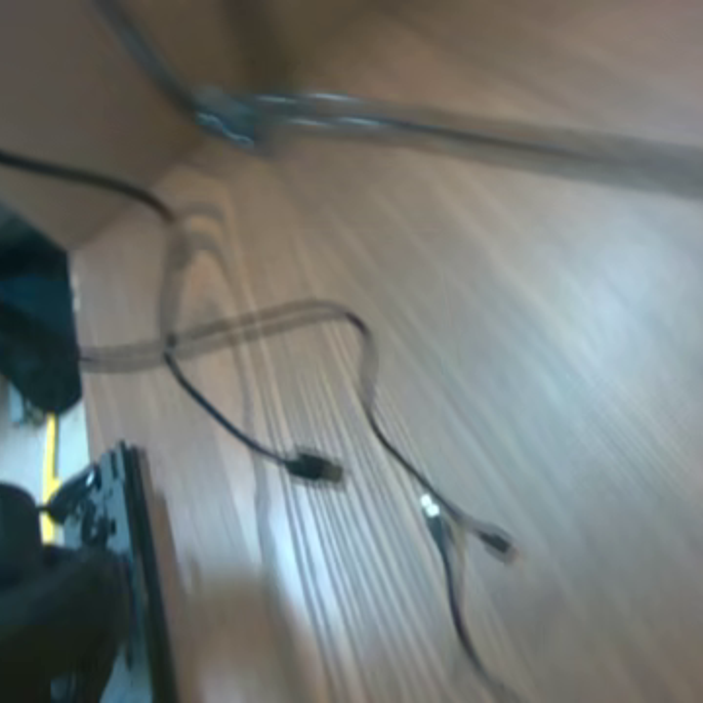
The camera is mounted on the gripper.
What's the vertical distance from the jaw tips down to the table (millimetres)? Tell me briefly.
I'd estimate 271 mm.
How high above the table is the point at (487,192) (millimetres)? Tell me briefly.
Its height is 0 mm.
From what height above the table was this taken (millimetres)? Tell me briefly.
The camera is at 359 mm.
